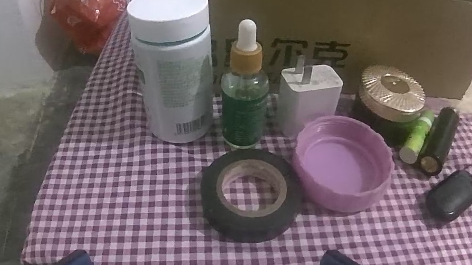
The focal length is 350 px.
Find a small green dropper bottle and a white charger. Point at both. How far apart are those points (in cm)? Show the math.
Small green dropper bottle: pixel (245, 85), depth ≈ 26.3 cm
White charger: pixel (309, 89), depth ≈ 27.5 cm
Difference in the image plane ≈ 5.4 cm
Depth difference = 27.5 - 26.3 = 1.2 cm
Total distance = √(difference in the image plane² + depth difference²) = √(5.4² + 1.2²) = 5.5 cm
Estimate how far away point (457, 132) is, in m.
0.31
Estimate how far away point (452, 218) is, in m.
0.25
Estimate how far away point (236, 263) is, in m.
0.25
